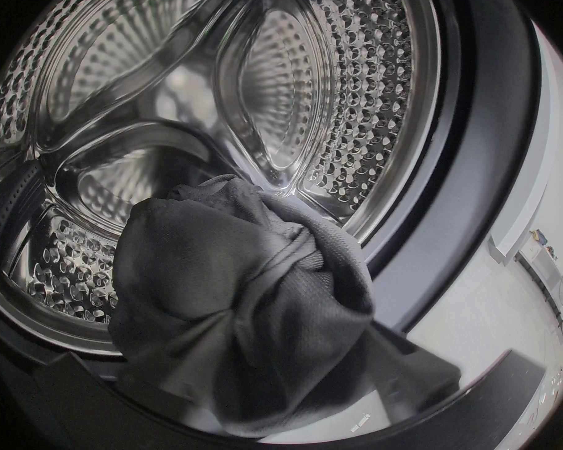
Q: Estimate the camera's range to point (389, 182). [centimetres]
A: roughly 12.5 centimetres
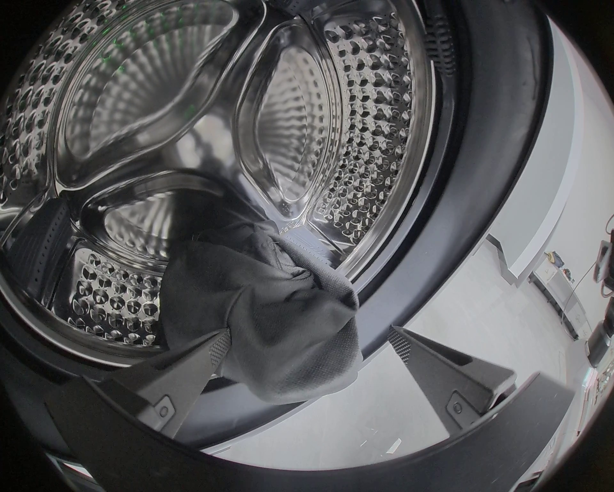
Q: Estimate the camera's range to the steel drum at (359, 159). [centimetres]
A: roughly 28.4 centimetres
